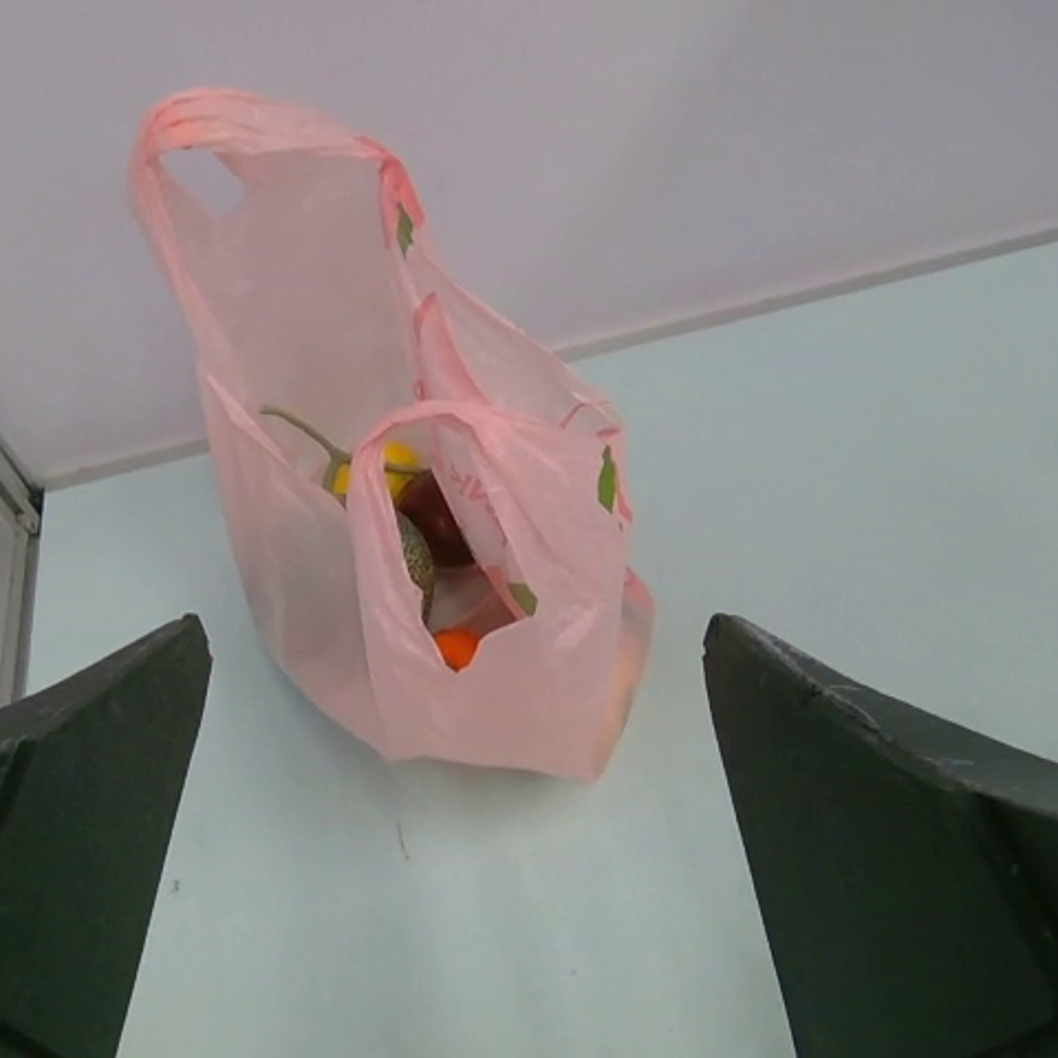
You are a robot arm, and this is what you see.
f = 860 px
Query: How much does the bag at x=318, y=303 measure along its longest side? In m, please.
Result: Around 0.340 metres long.
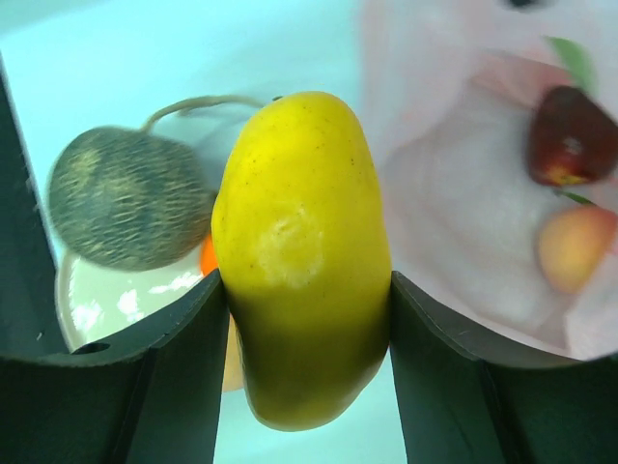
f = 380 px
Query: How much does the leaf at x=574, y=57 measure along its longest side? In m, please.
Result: Around 0.062 metres long.
